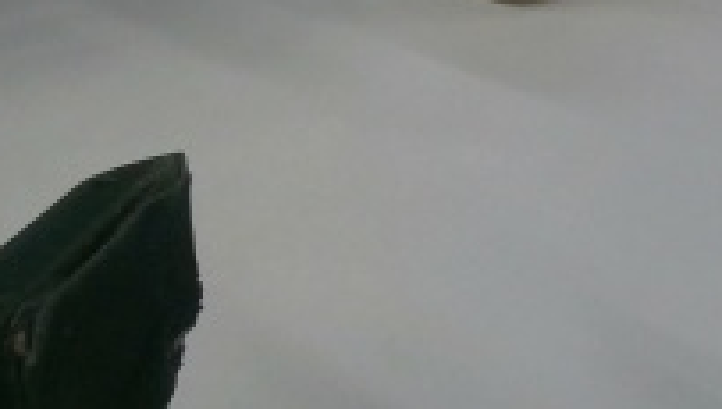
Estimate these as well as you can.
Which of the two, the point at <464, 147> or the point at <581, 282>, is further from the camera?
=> point at <464, 147>
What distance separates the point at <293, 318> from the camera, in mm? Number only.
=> 193
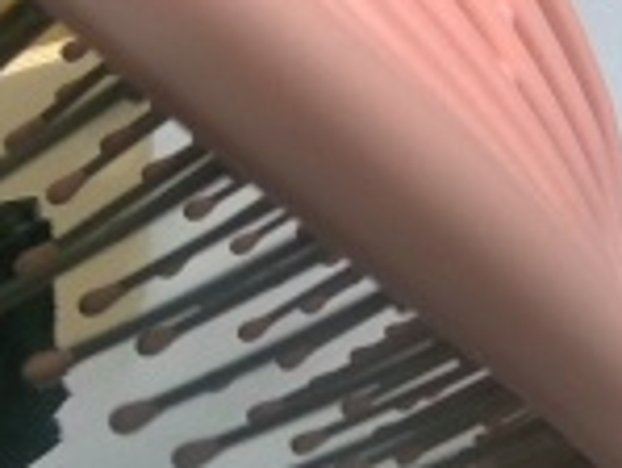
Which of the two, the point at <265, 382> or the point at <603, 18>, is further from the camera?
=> point at <603, 18>
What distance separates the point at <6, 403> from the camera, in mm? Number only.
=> 75
